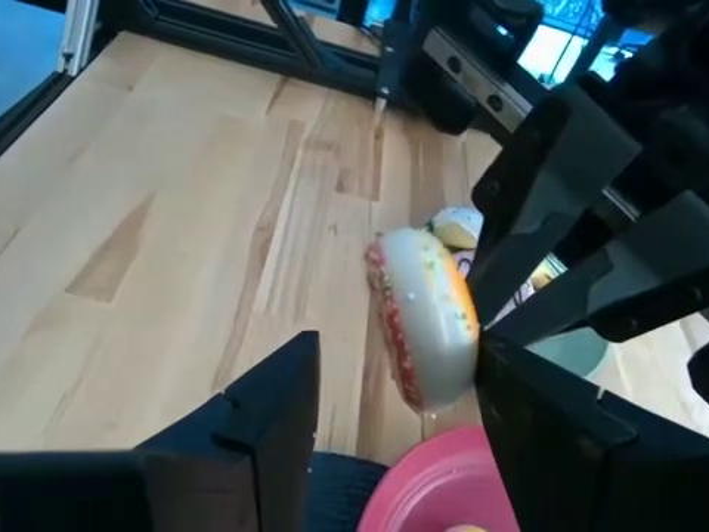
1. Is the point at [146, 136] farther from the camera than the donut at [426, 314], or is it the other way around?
The point at [146, 136].
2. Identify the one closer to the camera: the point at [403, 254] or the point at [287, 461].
The point at [287, 461].
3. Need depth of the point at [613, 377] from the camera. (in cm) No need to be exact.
40 cm.
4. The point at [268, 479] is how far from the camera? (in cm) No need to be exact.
7 cm.
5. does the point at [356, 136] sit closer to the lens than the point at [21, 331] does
No.
